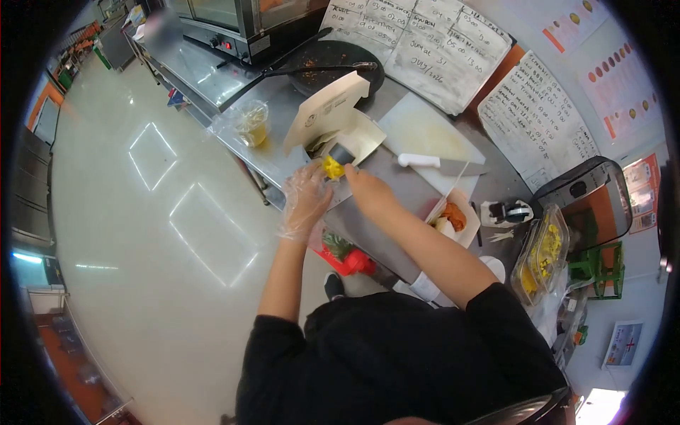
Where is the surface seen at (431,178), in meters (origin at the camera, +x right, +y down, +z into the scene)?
(0.238, -0.099, 0.552)

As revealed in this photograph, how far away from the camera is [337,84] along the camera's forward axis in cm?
39.5

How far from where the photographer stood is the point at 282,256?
384mm

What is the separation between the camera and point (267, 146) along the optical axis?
0.536 metres

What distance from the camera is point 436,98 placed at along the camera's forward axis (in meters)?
0.625

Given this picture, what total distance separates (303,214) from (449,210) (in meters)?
0.355

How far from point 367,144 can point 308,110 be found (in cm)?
21.1

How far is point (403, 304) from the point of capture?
4.859ft

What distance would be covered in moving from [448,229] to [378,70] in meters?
0.512

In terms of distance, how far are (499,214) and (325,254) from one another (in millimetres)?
822

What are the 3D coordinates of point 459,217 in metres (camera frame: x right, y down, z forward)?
(0.295, 0.006, 0.498)

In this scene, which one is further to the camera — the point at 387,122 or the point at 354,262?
the point at 354,262

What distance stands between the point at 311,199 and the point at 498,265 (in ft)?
1.856

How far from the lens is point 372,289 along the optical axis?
49.36 inches

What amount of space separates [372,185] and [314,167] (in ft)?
0.433

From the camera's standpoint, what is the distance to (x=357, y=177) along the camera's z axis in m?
0.398

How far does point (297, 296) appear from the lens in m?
0.400

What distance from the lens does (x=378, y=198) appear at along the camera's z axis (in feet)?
1.216

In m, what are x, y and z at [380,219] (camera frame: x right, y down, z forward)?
(0.062, 0.009, 0.365)
